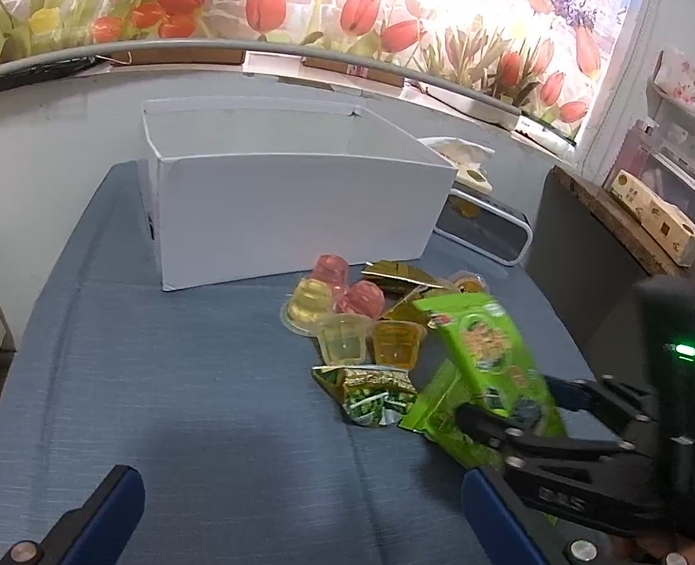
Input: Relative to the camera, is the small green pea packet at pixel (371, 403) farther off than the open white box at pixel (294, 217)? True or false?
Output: False.
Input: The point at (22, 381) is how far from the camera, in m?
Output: 0.195 meters.
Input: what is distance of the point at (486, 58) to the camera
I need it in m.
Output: 0.617 meters.
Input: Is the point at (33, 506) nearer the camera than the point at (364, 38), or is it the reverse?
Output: The point at (33, 506).
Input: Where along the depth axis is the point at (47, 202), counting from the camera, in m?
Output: 0.553 meters.
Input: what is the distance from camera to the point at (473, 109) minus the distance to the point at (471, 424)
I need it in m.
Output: 0.516 meters.
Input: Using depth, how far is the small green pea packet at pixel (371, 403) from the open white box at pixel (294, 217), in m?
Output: 0.166 meters.
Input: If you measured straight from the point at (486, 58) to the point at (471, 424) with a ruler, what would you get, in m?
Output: 0.689 meters.
